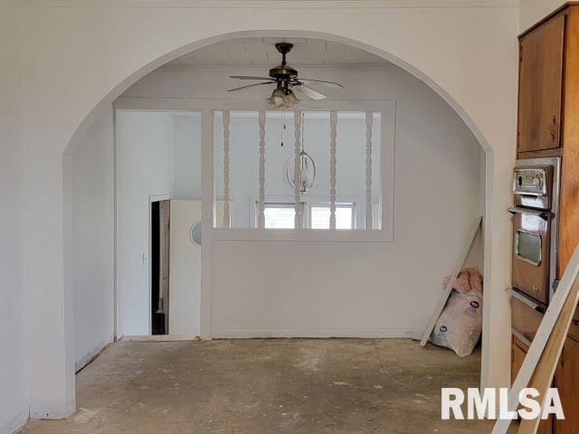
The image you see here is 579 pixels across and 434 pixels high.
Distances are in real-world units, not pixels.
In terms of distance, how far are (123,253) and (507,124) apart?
3.44 metres

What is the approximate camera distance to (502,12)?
2.77 m

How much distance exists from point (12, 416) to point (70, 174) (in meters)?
1.36

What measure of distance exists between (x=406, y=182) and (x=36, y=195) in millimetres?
2954

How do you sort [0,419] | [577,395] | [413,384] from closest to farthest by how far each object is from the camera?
[577,395] < [0,419] < [413,384]

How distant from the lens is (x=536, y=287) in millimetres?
2486

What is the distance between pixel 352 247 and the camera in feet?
14.8

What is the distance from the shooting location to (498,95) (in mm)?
2803

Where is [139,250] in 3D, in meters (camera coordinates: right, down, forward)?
(-1.58, 0.36, 5.39)

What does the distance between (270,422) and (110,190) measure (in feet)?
8.08

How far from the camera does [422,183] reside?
450 centimetres

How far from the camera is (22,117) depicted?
9.29ft

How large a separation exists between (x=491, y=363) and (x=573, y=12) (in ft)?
6.14

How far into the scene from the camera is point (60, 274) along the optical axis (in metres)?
2.90

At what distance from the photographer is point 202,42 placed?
2832 mm

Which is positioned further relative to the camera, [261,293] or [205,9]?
[261,293]

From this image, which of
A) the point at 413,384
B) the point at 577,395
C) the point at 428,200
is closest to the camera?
the point at 577,395

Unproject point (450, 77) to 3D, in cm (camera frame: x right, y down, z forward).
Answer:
(89, -77, 281)

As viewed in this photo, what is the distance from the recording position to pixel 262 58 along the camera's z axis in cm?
421

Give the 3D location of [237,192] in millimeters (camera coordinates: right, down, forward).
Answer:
(-704, -337, 6906)

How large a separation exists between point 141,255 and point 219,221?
161 centimetres

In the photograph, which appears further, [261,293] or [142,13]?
[261,293]

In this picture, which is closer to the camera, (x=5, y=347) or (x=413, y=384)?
(x=5, y=347)
